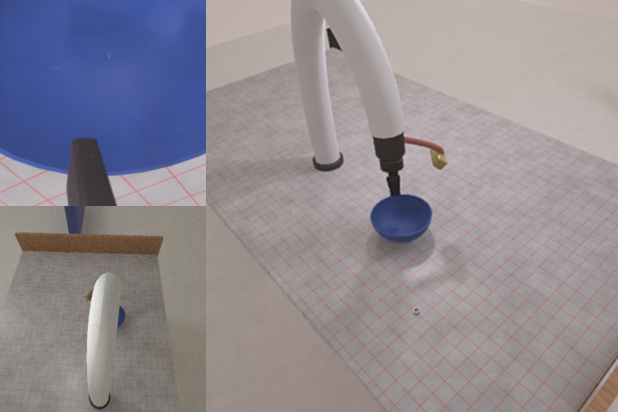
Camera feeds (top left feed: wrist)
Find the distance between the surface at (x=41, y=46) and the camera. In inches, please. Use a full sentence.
The distance from the camera to the surface at (x=41, y=46) is 7.7 in.

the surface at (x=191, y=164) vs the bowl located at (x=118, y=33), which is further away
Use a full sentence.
From the camera's viewpoint, the farther of the surface at (x=191, y=164) and the bowl located at (x=118, y=33) is the surface at (x=191, y=164).

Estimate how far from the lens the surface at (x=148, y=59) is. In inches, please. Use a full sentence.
In this image, the depth of the surface at (x=148, y=59) is roughly 8.1 in.

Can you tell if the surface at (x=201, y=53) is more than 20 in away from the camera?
no

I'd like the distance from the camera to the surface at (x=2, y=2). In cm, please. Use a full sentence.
From where the picture was taken, the surface at (x=2, y=2) is about 17.3 cm away.

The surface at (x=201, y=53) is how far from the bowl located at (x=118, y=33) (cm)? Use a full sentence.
A string stretched from the bowl located at (x=118, y=33) to the surface at (x=201, y=53) would measure 3.9 cm.

